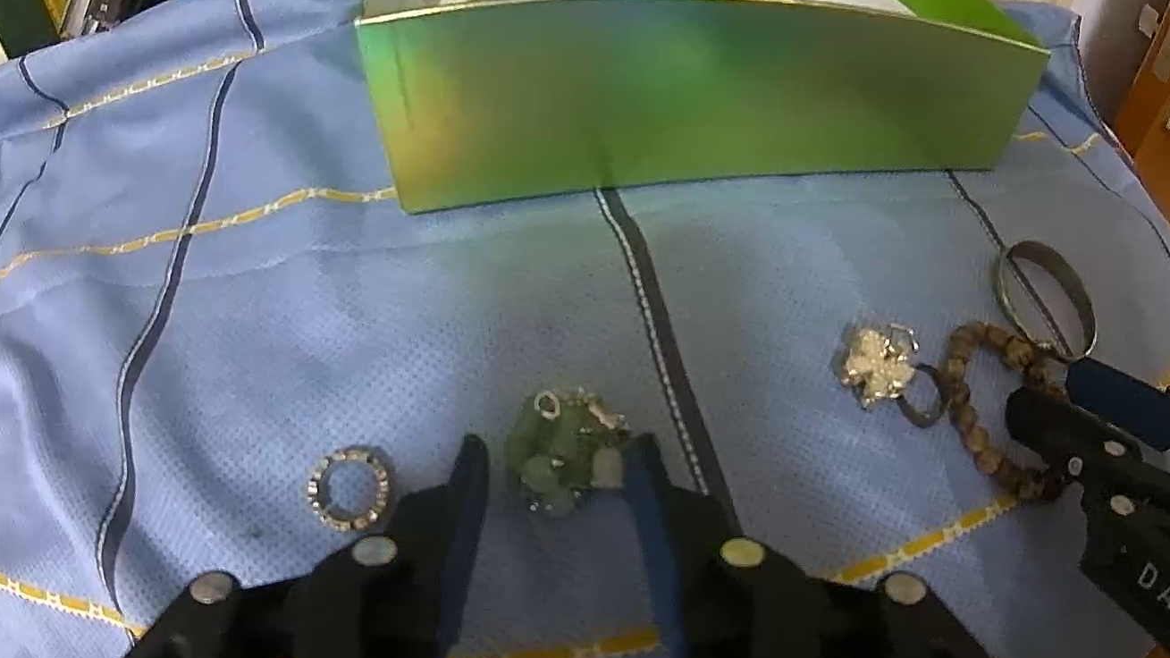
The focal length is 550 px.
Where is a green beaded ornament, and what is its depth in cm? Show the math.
Pixel: (565, 452)
Endpoints: (541, 512), (584, 391)
Size in the image = sqrt((584 - 541)^2 + (512 - 391)^2) = 128 px
Actual size ≈ 3.2 cm
Depth = focal length * actual size / size in the image = 550 * 3.2 / 128 = 13.8 cm
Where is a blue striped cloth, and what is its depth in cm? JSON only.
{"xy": [109, 278], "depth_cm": 17.0}
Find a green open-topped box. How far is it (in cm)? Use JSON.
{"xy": [690, 99], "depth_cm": 16.1}
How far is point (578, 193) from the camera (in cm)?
18.8
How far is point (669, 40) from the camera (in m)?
0.142
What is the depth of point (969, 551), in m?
0.113
